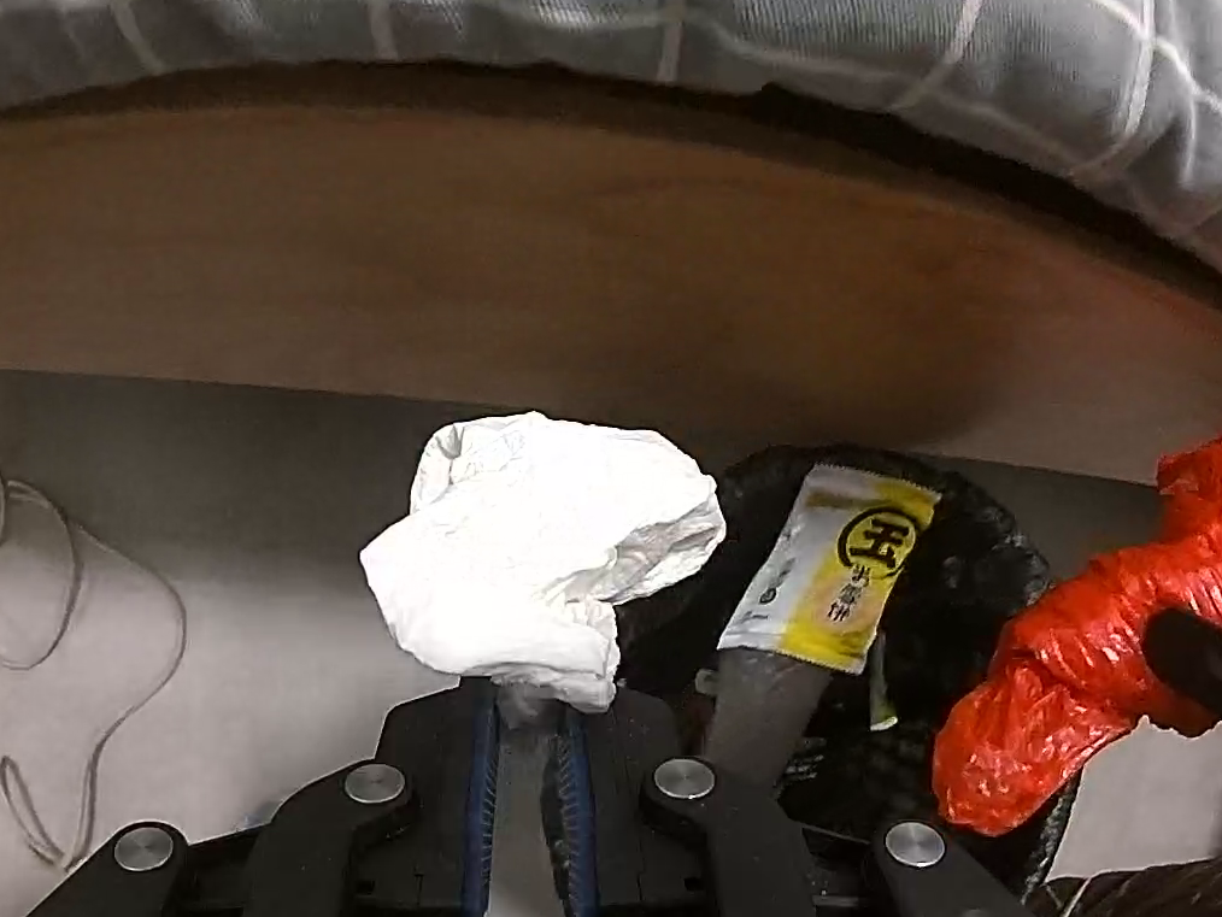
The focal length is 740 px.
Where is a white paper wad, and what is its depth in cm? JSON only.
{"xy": [532, 557], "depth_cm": 9.5}
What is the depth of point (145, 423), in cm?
54.1
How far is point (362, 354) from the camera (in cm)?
26.9
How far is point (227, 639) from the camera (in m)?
0.506
